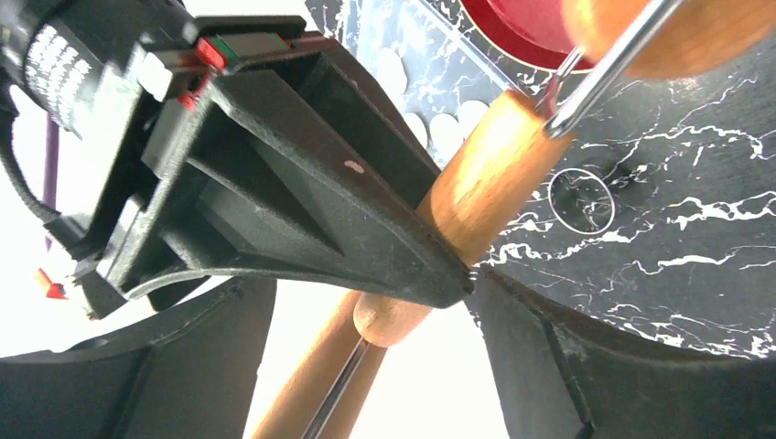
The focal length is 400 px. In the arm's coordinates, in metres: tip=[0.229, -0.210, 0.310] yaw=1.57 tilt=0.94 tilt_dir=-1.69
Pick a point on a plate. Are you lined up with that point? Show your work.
Plate: at (522, 27)
Spot straight below the gripper: (721, 71)
Error right in the picture ≈ -0.174 m
Error up in the picture ≈ -0.018 m, ignoring height (the point only appears above the landing spot because of the viewpoint)
Picture right, in the arm's axes = (cos(yaw), sin(yaw)) = (cos(1.57), sin(1.57)) = (0.001, 1.000)
Picture up, in the arm's axes = (-sin(yaw), cos(yaw)) = (-1.000, 0.001)
Move = error right · picture right + error up · picture up = -0.174 · (0.001, 1.000) + (-0.018) · (-1.000, 0.001) = (0.018, -0.174) m
Goal = tip + move = (0.229, -0.210) + (0.018, -0.174) = (0.247, -0.384) m
Distance to move = √(0.018² + (-0.174)²) = 0.175 m
Lined up (within 0.02 m)? 0.175 ≥ 0.02, so no
